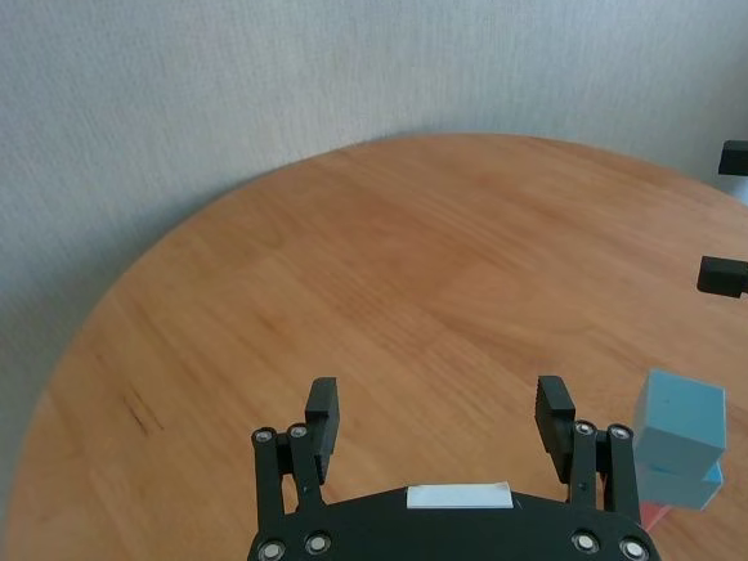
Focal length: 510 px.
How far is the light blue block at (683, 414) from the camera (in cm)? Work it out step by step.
Physical size ≈ 4.1 cm
Edges: (667, 472), (693, 380)
Size in the image = √((693 − 667)² + (472 − 380)²) = 96 px
Distance from the camera = focal length × physical size ÷ size in the image = 510 × 4.1 ÷ 96 = 21.8 cm
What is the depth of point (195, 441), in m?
0.304
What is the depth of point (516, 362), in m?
0.340
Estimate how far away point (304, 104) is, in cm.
51.8
